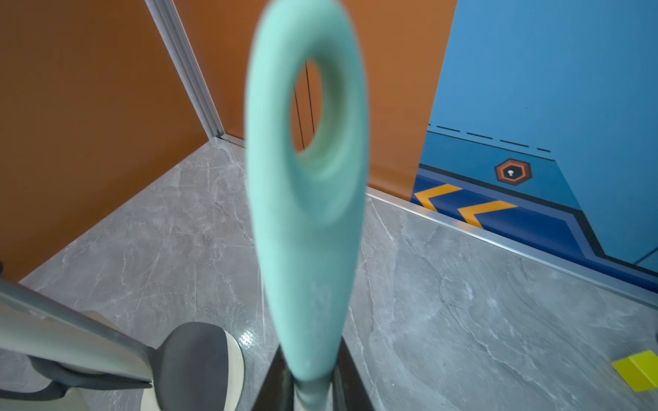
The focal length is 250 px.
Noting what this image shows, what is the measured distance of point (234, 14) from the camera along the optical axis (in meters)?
0.49

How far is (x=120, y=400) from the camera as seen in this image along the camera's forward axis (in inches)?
12.77

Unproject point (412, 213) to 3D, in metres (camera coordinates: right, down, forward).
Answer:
(0.162, 0.014, 0.504)

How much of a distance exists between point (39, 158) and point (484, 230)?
87.1cm

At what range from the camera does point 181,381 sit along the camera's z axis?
0.23 meters

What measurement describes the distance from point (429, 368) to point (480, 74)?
368 mm

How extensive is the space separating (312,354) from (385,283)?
356mm

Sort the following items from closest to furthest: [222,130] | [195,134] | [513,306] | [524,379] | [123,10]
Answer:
[524,379]
[513,306]
[123,10]
[195,134]
[222,130]

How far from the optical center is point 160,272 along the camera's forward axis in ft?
1.47

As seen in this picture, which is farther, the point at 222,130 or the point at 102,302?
the point at 222,130

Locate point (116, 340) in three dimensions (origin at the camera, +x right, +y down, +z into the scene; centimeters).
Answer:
(-18.0, 10.7, 19.9)

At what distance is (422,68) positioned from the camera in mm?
377

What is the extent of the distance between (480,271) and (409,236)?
0.12 metres

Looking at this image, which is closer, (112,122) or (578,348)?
(578,348)

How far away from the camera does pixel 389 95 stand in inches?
17.01

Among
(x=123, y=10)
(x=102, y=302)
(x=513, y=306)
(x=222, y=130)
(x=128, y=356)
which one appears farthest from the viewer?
(x=222, y=130)

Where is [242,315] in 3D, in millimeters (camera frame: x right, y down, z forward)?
(-139, 164, 391)

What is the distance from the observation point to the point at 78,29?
0.45 m

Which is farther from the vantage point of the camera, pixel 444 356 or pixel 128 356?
pixel 444 356

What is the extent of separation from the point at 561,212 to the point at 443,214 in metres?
0.16

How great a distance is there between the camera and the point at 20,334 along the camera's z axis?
14.5 cm

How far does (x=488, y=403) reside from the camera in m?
0.31

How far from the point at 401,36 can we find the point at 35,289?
0.77 meters
